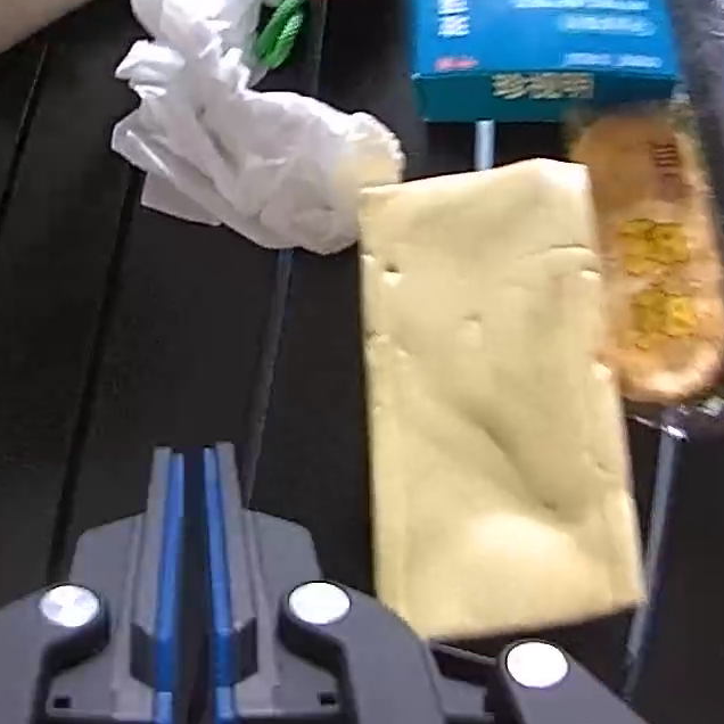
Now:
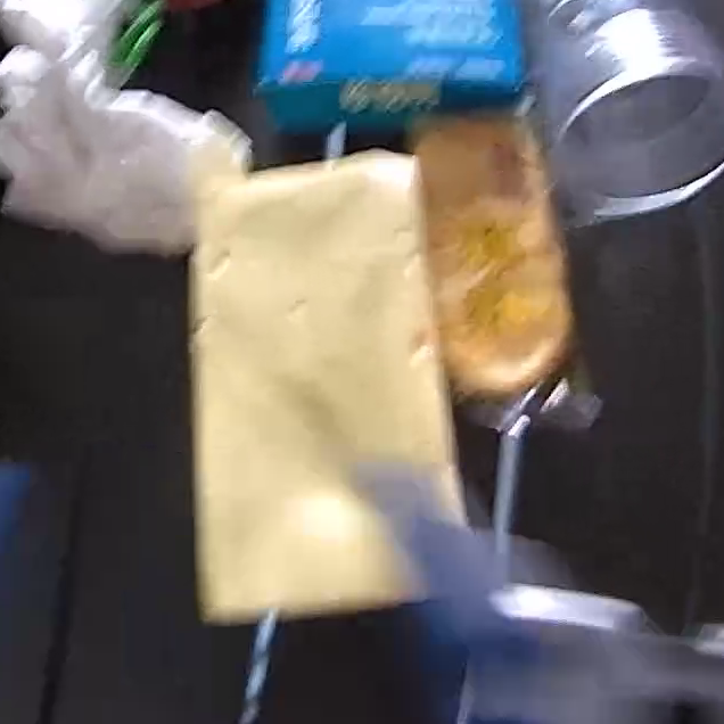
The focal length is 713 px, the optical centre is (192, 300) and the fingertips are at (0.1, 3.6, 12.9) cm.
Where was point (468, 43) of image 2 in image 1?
[623, 34]
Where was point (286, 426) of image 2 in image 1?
[463, 448]
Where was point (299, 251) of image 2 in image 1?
[470, 263]
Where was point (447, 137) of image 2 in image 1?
[601, 132]
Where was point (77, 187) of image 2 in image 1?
[224, 184]
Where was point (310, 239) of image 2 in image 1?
[481, 251]
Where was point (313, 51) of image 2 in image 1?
[465, 44]
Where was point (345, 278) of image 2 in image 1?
[519, 292]
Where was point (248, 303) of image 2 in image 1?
[420, 317]
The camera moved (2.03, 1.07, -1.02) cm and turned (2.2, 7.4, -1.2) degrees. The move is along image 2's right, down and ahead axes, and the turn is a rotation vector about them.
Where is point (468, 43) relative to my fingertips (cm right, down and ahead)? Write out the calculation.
Match in image 1: (623, 34)
Lens distortion: too large to triangulate
Depth by eye: about 20.8 cm
Right of the camera: about 9.0 cm
Down from the camera: about -8.3 cm
From the fingertips = (right, down, depth) - fingertips = (9.0, -8.3, 20.8) - (0.1, 3.6, 12.9) = (8.9, -11.9, 7.9) cm
Would the fingertips close on that exact spot? no
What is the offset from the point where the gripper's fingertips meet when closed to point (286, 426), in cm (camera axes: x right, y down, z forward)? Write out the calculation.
Match in image 1: (463, 448)
Lens distortion: too large to triangulate
Depth by eye: about 17.7 cm
Right of the camera = (x - centre x) * depth / focal length = (286 - 192) * 17.7 / 713 = 2.3 cm
Down from the camera = (y - centre y) * depth / focal length = (426 - 300) * 17.7 / 713 = 3.1 cm
From the fingertips = (right, down, depth) - fingertips = (2.3, 3.1, 17.7) - (0.1, 3.6, 12.9) = (2.2, -0.5, 4.8) cm
Would the fingertips close on that exact spot? no
